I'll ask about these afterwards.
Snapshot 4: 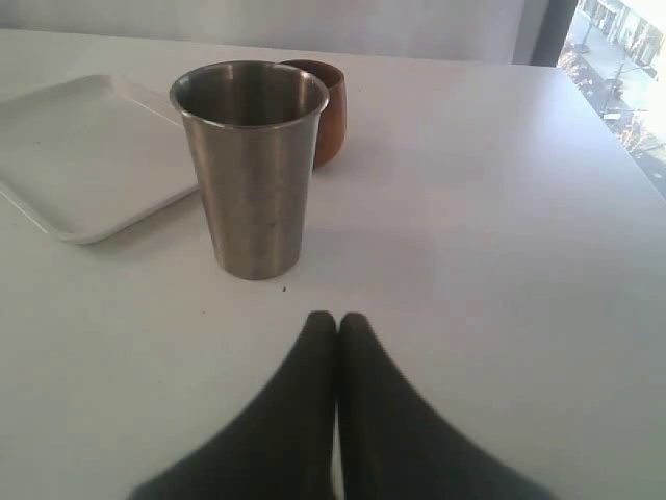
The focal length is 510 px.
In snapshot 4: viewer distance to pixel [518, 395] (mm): 285
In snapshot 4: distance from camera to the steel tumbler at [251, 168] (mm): 275
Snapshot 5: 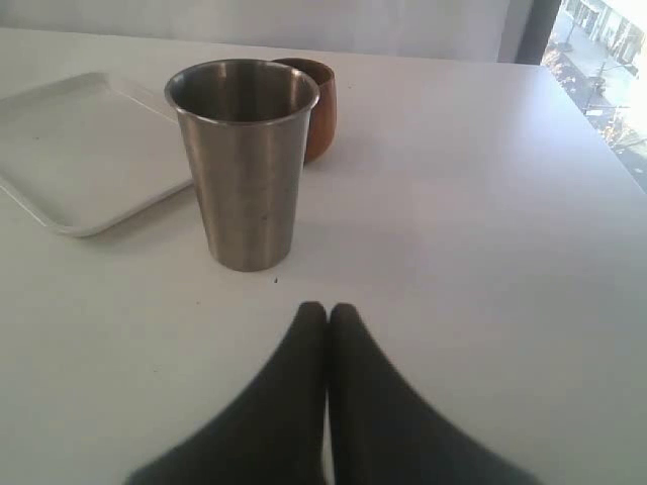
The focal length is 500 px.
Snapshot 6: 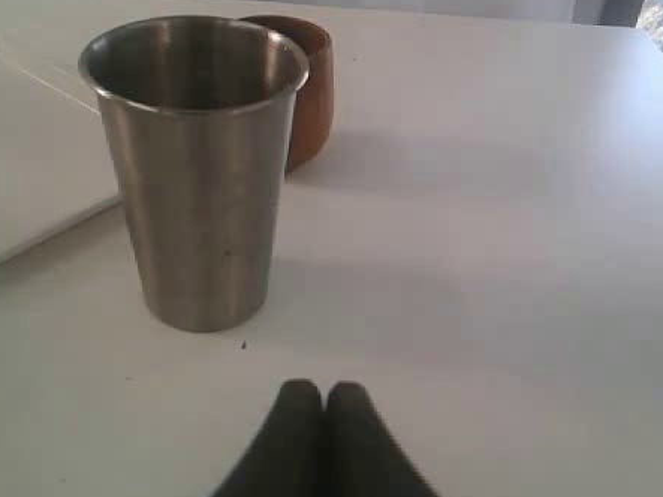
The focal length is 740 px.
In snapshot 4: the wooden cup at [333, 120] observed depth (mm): 438
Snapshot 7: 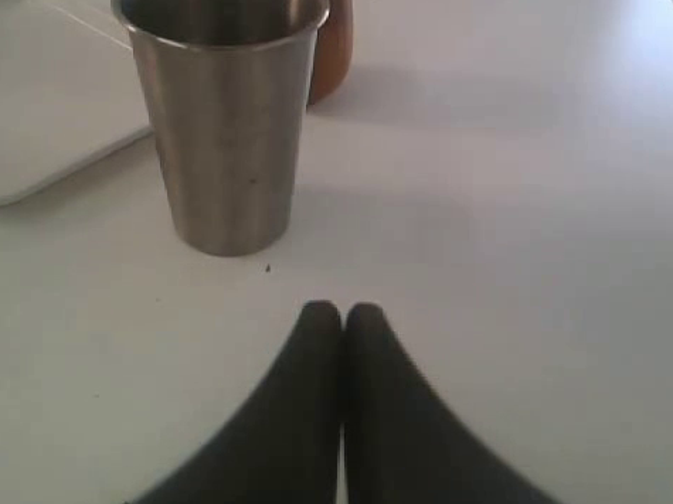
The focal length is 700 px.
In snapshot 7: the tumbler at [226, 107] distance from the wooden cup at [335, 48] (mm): 181
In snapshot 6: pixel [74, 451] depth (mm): 287
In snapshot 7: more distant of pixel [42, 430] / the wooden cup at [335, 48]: wooden cup at [335, 48]
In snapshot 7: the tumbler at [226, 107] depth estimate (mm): 271
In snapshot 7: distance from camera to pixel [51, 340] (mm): 305
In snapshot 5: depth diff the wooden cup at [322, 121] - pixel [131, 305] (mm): 122
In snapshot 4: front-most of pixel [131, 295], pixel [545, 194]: pixel [131, 295]
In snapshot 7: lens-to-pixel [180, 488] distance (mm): 69
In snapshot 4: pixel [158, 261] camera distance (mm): 359
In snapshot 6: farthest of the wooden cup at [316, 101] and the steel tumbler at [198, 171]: wooden cup
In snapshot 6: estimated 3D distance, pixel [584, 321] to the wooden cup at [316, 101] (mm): 195
